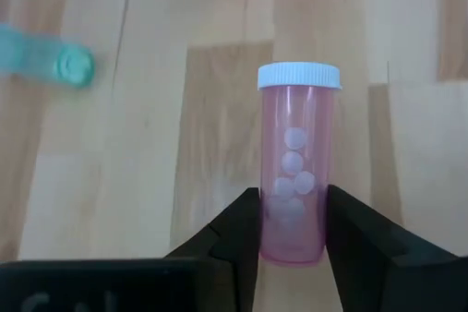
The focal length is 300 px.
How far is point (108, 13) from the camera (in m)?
0.18
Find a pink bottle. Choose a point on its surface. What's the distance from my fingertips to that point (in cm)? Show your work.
Where the fingertips would meet: pixel (289, 201), depth ~ 11.0 cm
Pink bottle: pixel (298, 85), depth ~ 8.7 cm
Ahead = object depth - fingertip depth = 8.7 - 11.0 = -2.3 cm
Right of the fingertips ~ 0.1 cm
Down from the fingertips ~ -3.7 cm
Distance = sqrt(ahead**2 + right**2 + down**2) = sqrt((-2.3)**2 + 0.1**2 + (-3.7)**2) = 4.4 cm
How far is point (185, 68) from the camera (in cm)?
15.7
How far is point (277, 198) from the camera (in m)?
0.09
